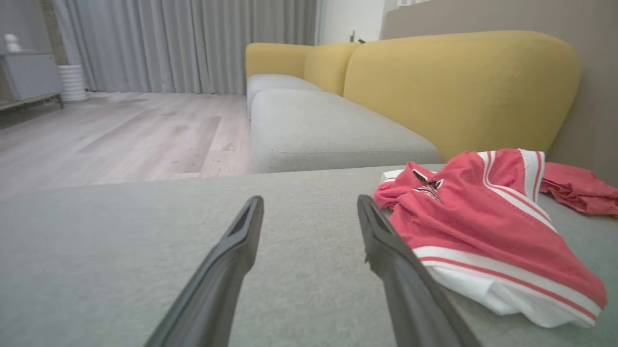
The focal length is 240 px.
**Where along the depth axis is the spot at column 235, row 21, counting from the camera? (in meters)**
2.995 meters.

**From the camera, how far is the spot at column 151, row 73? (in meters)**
3.012 meters.

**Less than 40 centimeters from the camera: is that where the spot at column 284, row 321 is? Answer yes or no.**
Yes.

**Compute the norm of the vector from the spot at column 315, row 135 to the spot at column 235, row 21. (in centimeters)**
320.0 centimeters.

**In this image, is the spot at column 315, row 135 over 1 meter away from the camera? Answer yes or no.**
No.

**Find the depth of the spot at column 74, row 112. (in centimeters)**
201.6 centimeters.

